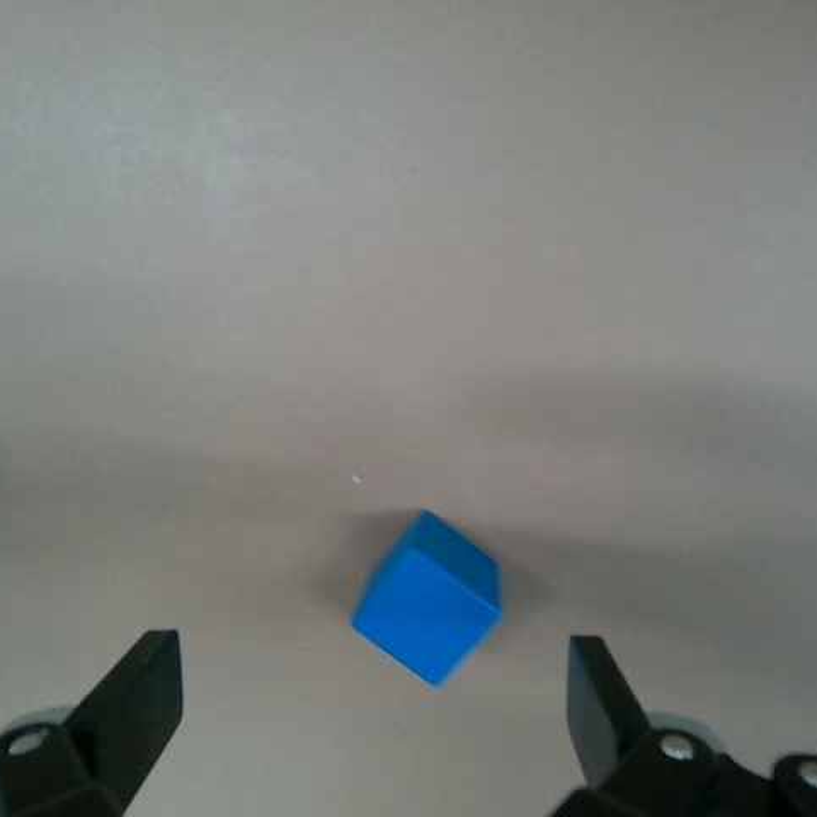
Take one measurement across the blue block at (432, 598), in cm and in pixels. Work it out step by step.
Actual span ≈ 6.5 cm
Edges: (390, 654), (474, 544)
Apparent span = √((474 − 390)² + (654 − 544)²) = 138 px
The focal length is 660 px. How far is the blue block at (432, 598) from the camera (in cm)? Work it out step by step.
Distance from the camera = focal length × actual span ÷ apparent span = 660 × 6.5 ÷ 138 = 31.1 cm
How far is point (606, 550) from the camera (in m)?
0.326
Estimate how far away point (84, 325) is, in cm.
32.3
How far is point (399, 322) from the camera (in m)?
0.310
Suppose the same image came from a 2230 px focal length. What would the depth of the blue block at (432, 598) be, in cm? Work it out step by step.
Distance from the camera = focal length × actual span ÷ apparent span = 2230 × 6.5 ÷ 138 = 105.0 cm
